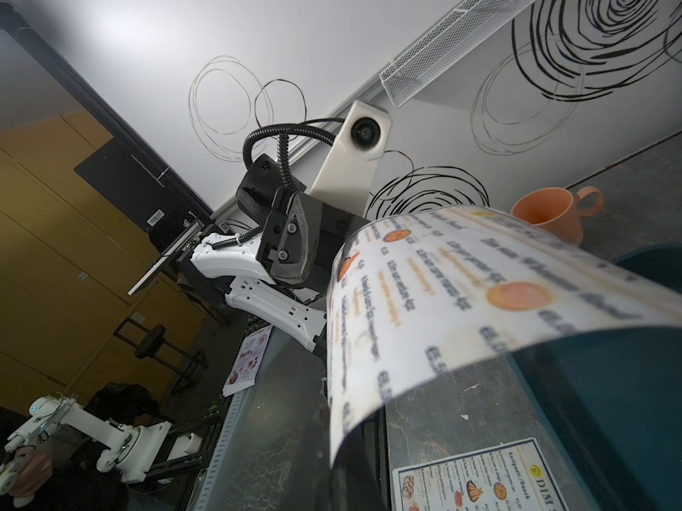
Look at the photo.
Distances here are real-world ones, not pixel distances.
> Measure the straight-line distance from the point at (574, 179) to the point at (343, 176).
approx. 69.3cm
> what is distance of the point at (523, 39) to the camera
approx. 54.4cm
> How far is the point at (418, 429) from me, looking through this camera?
approx. 47.6cm
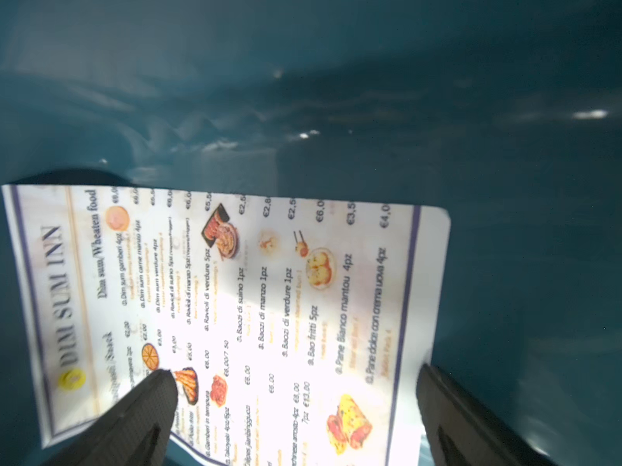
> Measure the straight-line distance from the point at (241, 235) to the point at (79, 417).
approx. 14.2cm
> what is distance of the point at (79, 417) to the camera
approx. 13.9cm
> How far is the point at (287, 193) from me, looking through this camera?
approx. 10.1cm
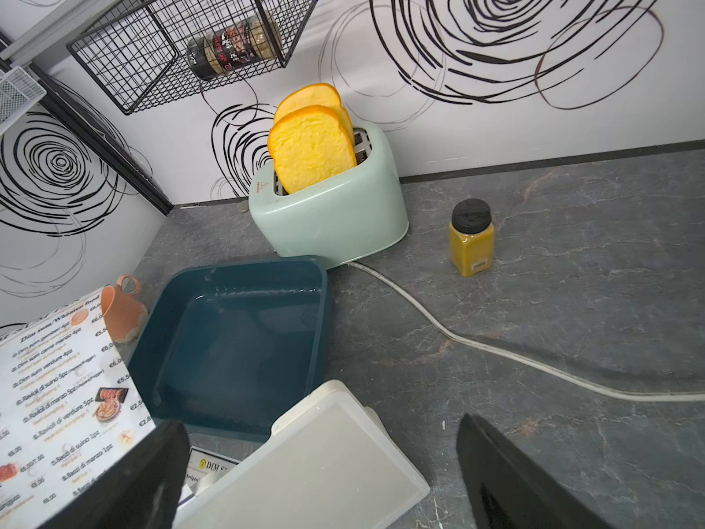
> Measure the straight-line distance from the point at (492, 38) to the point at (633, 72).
approx. 18.1cm
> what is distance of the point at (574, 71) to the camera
approx. 43.1cm
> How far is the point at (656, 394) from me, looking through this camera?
approx. 32.7cm
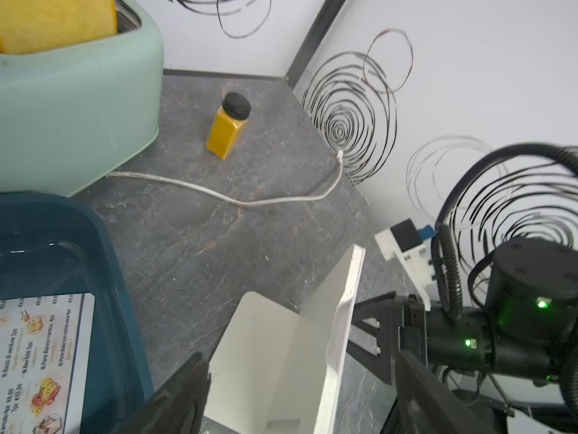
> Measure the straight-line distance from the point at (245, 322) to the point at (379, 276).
approx. 33.1cm
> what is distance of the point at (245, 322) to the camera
approx. 34.4cm
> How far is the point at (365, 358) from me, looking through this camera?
approx. 22.5cm
